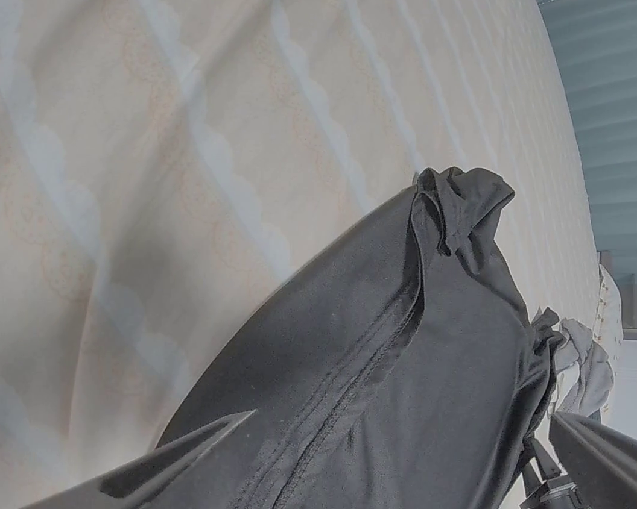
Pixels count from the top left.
What distance separates pixel 563,76 from the camera? Report lengths in cm.
95.7
Who's closer to the camera, pixel 161,329 or pixel 583,197?
pixel 161,329
what depth is pixel 303,308 at
Report lengths in cm.
17.1
Does the gap between the lens and pixel 247,184 exceed 10 centimetres? Reply YES or NO.
YES
How far does the camera sit from pixel 301,397? Report lengths in cm.
16.6
What's the range from the camera to pixel 309,475? Report lengths in cm.
16.4
